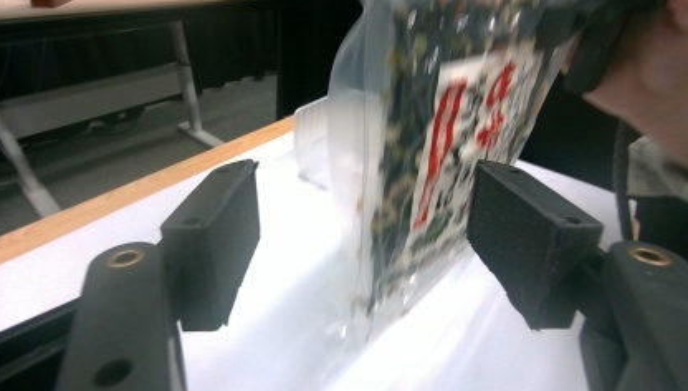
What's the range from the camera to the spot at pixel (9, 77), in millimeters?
1486 millimeters.
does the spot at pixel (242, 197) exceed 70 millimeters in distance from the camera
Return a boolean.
True
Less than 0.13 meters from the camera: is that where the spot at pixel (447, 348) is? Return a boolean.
False
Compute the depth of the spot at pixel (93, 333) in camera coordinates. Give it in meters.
0.053 meters.
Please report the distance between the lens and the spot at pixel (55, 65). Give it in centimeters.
160.2 centimeters.
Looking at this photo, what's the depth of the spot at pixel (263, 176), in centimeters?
51.2 centimeters.
